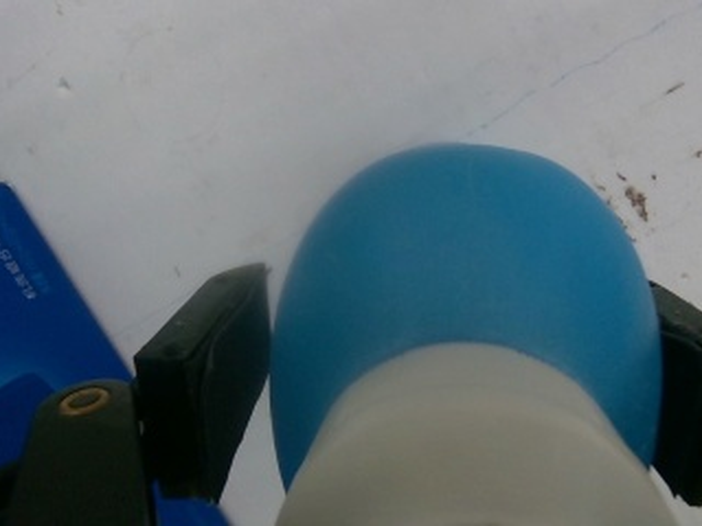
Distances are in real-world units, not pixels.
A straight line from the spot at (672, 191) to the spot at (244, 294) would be 19 cm long.
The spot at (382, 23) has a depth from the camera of 20 cm.
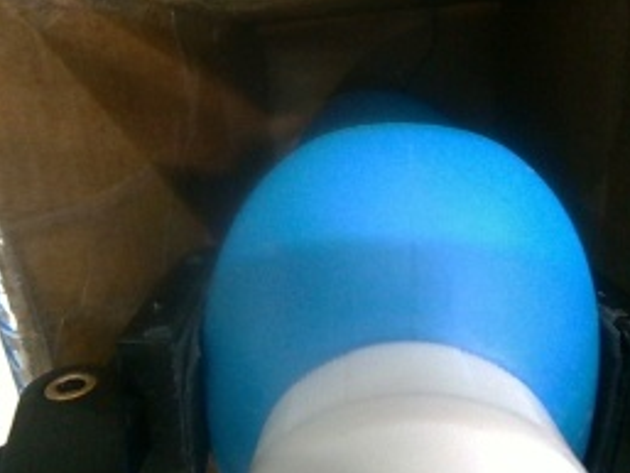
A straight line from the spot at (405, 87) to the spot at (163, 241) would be 15 cm long.
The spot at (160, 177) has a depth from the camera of 11 cm.
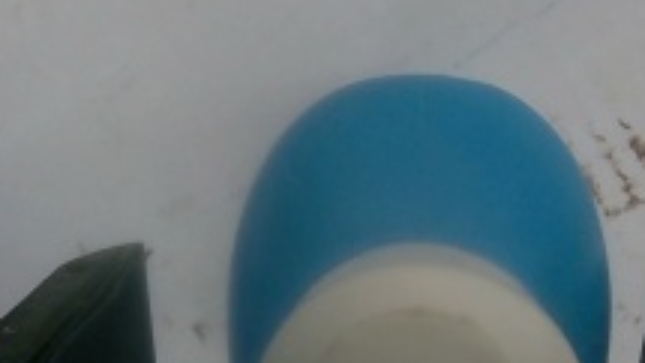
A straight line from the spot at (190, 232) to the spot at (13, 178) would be 7 cm long.
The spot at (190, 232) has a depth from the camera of 26 cm.
